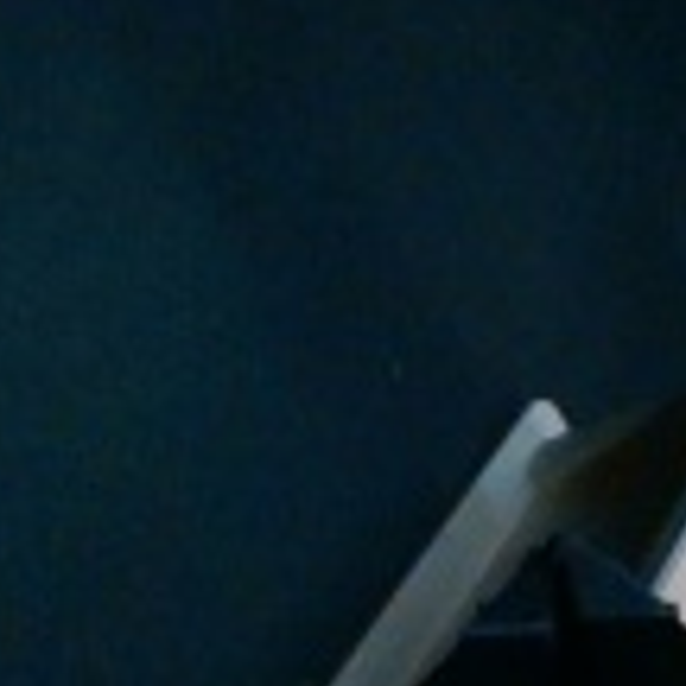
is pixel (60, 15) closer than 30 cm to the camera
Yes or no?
Yes.
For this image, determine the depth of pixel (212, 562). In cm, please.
20.9 cm or so.
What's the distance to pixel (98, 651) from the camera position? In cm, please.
Close to 19.7 cm.
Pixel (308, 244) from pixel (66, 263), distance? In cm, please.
Looks like 5.1 cm.
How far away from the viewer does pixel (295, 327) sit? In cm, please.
Close to 22.4 cm.
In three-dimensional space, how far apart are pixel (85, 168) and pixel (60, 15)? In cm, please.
Roughly 2.3 cm in a straight line.
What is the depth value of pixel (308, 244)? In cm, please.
22.8 cm from the camera.
